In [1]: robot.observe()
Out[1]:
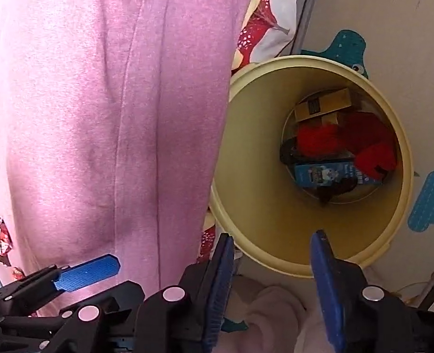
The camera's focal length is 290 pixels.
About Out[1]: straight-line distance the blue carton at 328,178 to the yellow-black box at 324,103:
0.145 m.
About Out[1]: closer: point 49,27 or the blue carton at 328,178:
Point 49,27.
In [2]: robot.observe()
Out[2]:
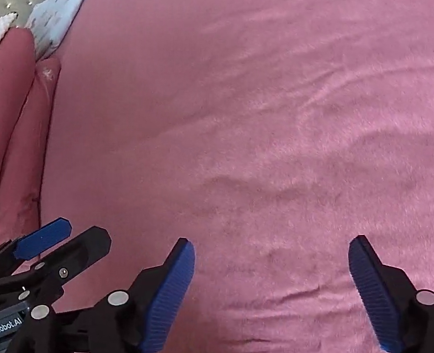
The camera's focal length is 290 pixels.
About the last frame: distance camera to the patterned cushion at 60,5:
0.929 m.
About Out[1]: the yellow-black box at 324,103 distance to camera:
0.496 m.
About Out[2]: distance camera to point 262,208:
0.336 m.
